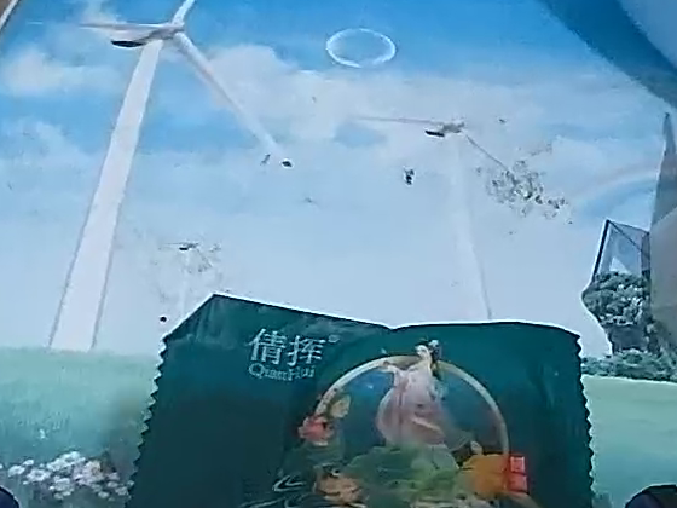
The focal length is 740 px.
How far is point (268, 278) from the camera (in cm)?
16.4
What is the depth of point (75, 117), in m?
0.197
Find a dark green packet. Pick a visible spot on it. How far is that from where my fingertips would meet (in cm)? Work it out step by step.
Where the fingertips would meet: pixel (316, 471), depth ≈ 13.1 cm
Dark green packet: pixel (417, 438), depth ≈ 13.0 cm
Ahead = object depth - fingertip depth = 13.0 - 13.1 = -0.1 cm
Right of the fingertips ≈ 1.8 cm
Down from the fingertips ≈ -0.6 cm
Total distance = sqrt(ahead^2 + right^2 + down^2) = sqrt((-0.1)^2 + 1.8^2 + (-0.6)^2) = 1.9 cm
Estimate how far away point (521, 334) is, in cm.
14.7
